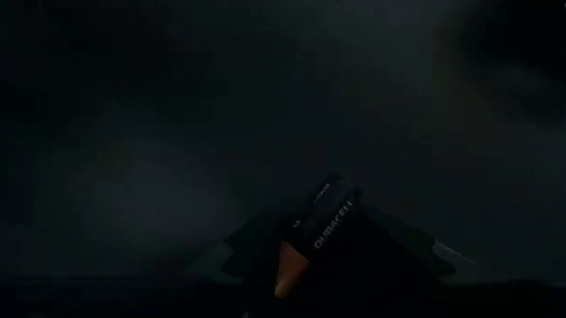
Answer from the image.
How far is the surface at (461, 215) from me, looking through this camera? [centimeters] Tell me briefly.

The distance between the lens and the surface at (461, 215) is 12.1cm.

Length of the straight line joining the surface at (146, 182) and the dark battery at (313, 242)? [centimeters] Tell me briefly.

As the crow flies, the surface at (146, 182) to the dark battery at (313, 242) is 7.6cm.

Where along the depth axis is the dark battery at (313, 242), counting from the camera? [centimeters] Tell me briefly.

The dark battery at (313, 242) is at a depth of 11.9cm.

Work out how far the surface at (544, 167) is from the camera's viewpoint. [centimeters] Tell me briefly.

The surface at (544, 167) lies at roughly 12.4cm from the camera.

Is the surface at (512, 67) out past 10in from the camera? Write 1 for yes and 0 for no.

0

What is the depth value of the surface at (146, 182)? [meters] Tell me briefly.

From the viewpoint of this photo, the surface at (146, 182) is 0.130m away.

